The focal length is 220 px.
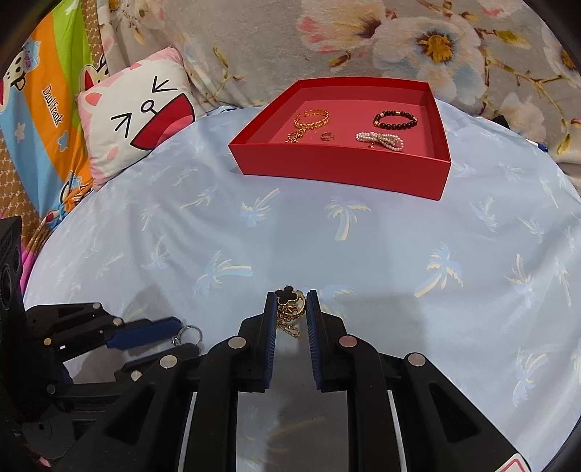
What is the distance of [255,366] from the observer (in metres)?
0.070

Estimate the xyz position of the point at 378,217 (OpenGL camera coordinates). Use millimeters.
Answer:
(77, 24, -189)

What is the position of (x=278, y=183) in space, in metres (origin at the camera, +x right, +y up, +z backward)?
(-0.016, 0.069, -0.249)

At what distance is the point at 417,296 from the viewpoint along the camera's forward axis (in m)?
0.136

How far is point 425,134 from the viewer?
24.5 centimetres

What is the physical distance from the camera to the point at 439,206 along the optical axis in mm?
184

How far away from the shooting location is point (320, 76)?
0.380 metres

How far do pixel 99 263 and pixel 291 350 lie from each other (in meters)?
0.275

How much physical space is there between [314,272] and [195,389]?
0.118 m

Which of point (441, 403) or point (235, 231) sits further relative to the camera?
point (235, 231)

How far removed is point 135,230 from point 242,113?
13.65 inches

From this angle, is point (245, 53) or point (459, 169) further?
point (245, 53)

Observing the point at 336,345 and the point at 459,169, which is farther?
the point at 459,169

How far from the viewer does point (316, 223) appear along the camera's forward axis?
199 millimetres

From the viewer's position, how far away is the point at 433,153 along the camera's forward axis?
0.730ft

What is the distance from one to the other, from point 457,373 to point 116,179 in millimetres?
676

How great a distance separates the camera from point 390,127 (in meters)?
0.265

